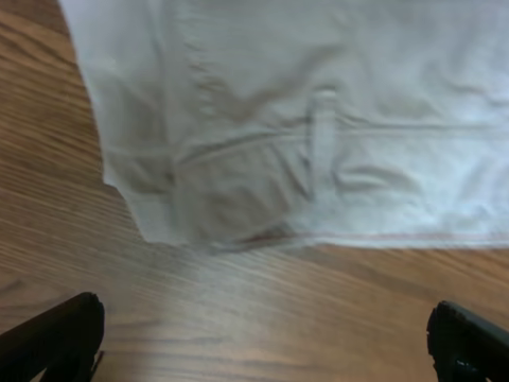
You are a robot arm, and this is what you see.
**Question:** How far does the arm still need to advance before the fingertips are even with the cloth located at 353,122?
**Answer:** 0.119 metres

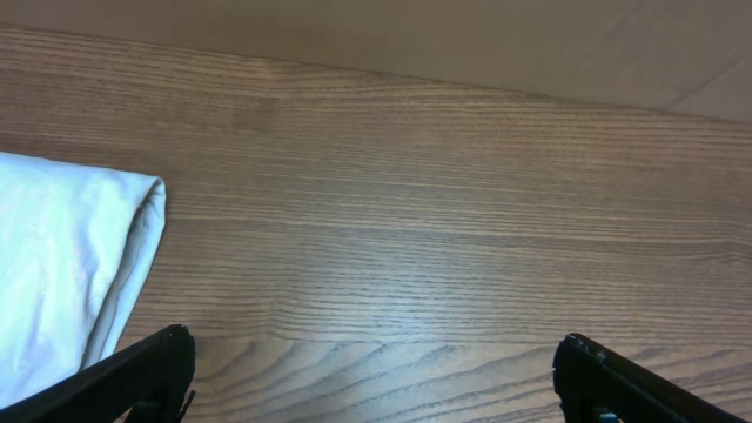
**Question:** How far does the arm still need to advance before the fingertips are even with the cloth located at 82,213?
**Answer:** 0.137 metres

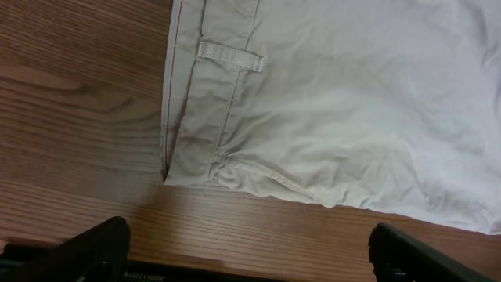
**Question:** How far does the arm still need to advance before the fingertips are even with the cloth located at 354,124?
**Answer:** 0.168 metres

